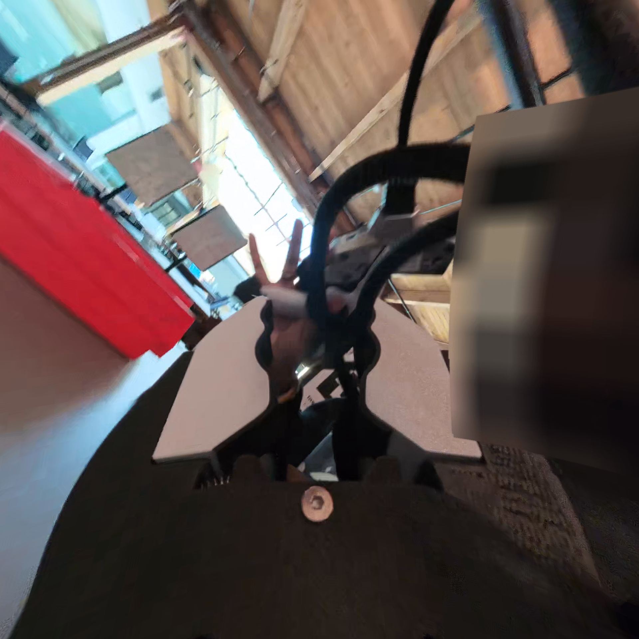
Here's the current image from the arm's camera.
1. camera-to-point at [420, 116] minus camera-to-point at [113, 386]?
a. 3.41 m
b. 7.37 m
c. 2.32 m
d. 5.01 m
c
2. The metal plug at pixel [397, 218] nearer to the lens than the point at [228, 49]?
a. Yes
b. No
a
3. How far would I have to move to get from the metal plug at pixel [397, 218] to the point at [9, 219] in a straight line?
a. 0.11 m
b. 0.21 m
c. 0.82 m
d. 0.41 m
d
4. Estimate the distance that separates the point at [115, 23] and the point at [198, 307].
a. 5.95 m
b. 17.13 m
c. 10.10 m
a
5. Find the distance between the point at [339, 128] and the camera.
a. 2.10 m
b. 5.77 m
c. 3.48 m
d. 1.27 m
c
6. Please tell me whether the point at [9, 219] or the point at [198, 307] is farther from the camera.
a. the point at [9, 219]
b. the point at [198, 307]
b
7. How far does the point at [115, 23] lie from the point of view of this shot?
a. 4.33 m
b. 9.00 m
c. 2.09 m
a
